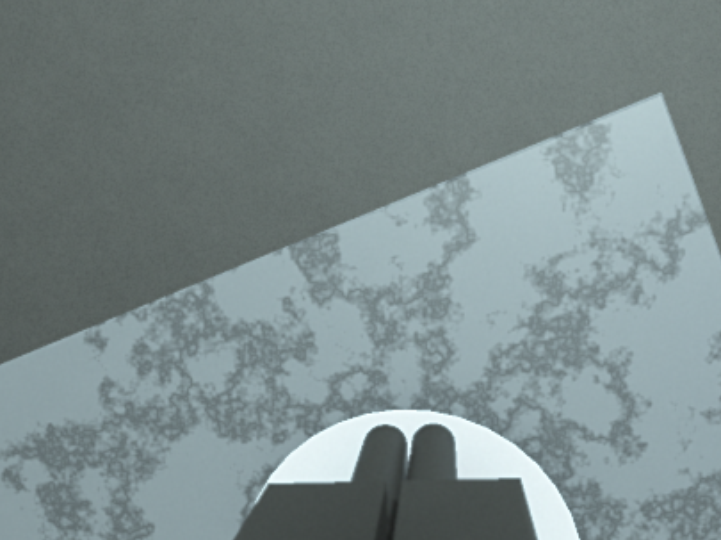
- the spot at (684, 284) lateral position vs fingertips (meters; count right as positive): +0.154
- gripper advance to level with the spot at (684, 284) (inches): 8.4
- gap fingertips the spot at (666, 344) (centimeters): 25.9
